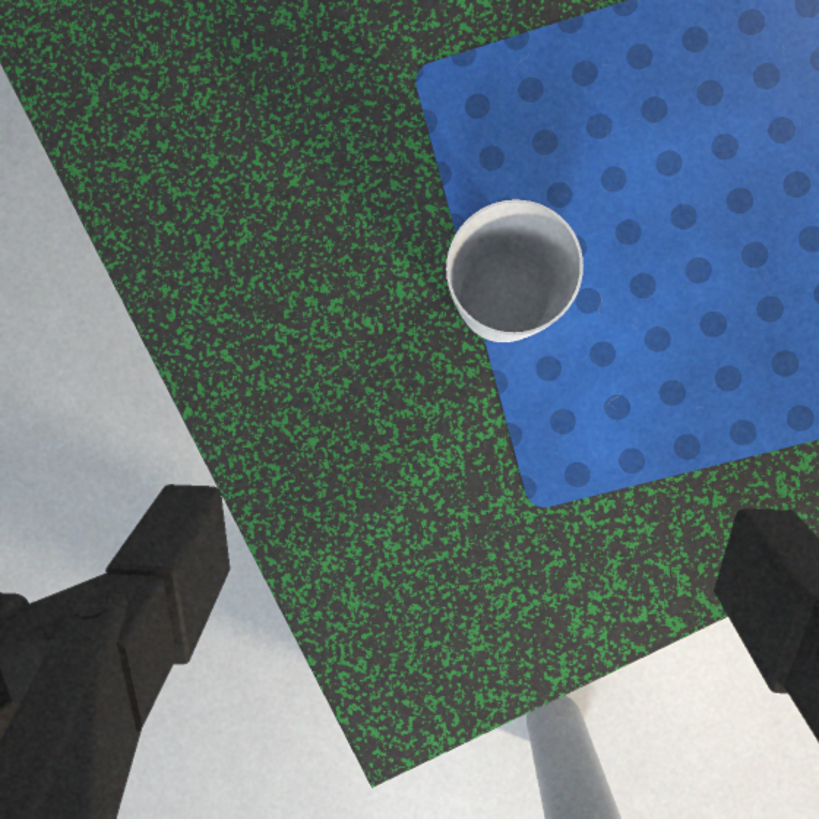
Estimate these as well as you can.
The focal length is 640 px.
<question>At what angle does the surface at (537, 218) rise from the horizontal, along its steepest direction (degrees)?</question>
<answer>88</answer>
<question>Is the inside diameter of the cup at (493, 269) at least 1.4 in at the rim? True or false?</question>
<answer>True.</answer>
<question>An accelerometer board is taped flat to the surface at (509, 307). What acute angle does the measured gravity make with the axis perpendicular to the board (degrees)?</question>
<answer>0</answer>
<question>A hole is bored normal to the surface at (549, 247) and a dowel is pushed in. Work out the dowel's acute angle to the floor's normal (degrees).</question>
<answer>86</answer>
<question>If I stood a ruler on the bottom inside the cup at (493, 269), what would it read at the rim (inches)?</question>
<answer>3.3</answer>
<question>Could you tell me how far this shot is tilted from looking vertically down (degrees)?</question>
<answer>5</answer>
